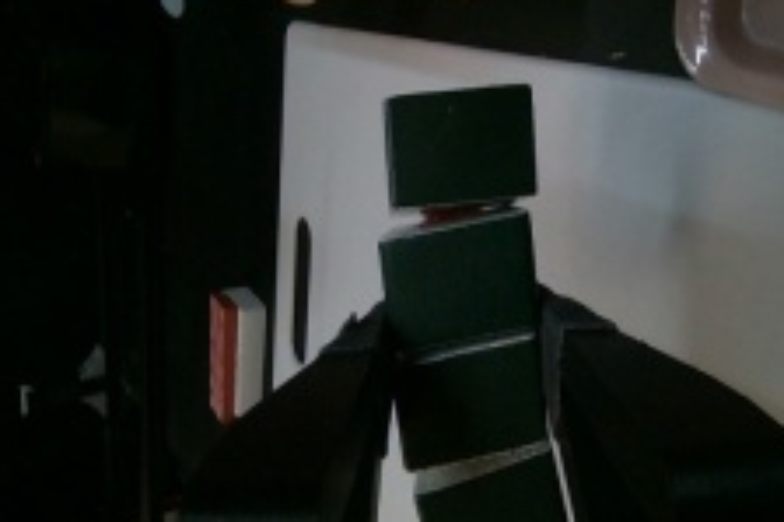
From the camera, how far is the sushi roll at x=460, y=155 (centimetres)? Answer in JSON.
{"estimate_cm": 13.0}
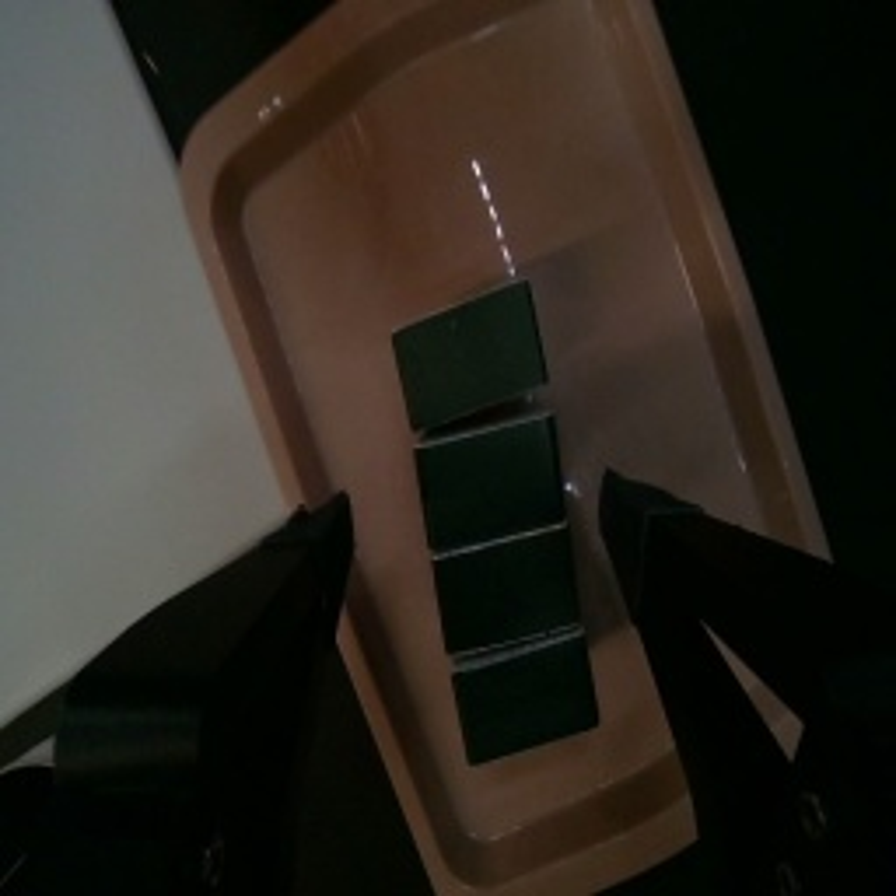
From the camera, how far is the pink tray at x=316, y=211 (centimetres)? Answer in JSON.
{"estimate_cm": 17.7}
